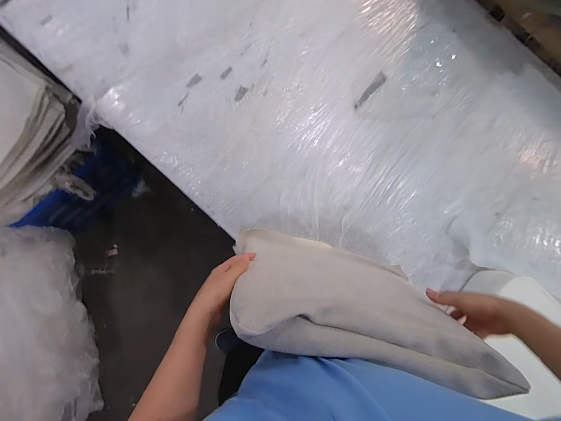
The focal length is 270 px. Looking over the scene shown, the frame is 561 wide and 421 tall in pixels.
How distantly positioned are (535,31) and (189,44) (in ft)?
3.890

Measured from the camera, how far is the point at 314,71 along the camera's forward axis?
87.9 centimetres

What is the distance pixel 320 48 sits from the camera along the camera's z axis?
35.09 inches

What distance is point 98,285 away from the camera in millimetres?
1285

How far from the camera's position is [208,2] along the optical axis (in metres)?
0.855

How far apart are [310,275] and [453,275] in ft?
1.874

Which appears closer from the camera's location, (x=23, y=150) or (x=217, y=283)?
(x=217, y=283)

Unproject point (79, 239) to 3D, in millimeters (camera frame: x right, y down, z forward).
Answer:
(-900, 131, 1230)

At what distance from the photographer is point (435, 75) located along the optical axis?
0.920m

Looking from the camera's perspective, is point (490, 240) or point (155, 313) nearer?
point (490, 240)

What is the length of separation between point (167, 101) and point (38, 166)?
55.1 centimetres

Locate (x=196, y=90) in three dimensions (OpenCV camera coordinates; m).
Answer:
(-0.250, -0.358, 0.821)

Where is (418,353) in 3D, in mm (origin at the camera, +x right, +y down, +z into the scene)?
(190, 197, 379)

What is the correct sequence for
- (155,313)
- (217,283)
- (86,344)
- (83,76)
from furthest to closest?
(155,313), (86,344), (83,76), (217,283)

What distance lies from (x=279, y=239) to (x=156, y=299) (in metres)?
0.963

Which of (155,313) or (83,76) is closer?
(83,76)

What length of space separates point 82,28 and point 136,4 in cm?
17.3

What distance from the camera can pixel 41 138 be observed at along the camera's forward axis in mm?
859

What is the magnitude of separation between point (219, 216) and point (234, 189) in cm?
9.0

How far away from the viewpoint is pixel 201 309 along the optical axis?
463mm

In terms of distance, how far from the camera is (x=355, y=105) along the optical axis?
0.871 meters

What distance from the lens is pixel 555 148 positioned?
0.930 meters

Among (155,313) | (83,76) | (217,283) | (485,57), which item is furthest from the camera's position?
(155,313)
